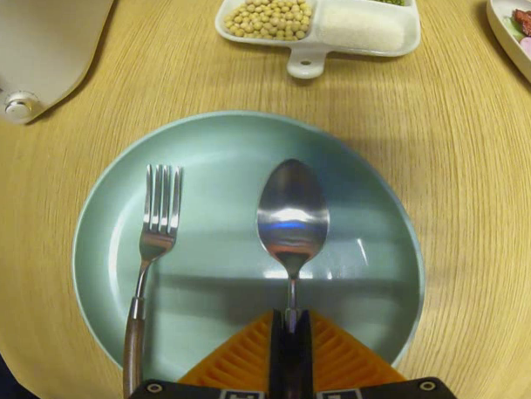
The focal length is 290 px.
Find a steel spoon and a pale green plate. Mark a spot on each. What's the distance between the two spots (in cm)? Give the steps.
Steel spoon: at (293, 216), depth ≈ 14.9 cm
Pale green plate: at (215, 162), depth ≈ 16.3 cm
Offset in the image plane ≈ 5.8 cm
Depth offset = 16.3 - 14.9 = 1.4 cm
Straight-line distance = √(offset in the image plane² + depth offset²) = √(5.8² + 1.4²) = 6.0 cm
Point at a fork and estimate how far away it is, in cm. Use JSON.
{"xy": [154, 241], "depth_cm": 15.8}
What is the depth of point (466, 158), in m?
0.161
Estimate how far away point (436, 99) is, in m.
0.168
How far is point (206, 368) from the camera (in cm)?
8.4
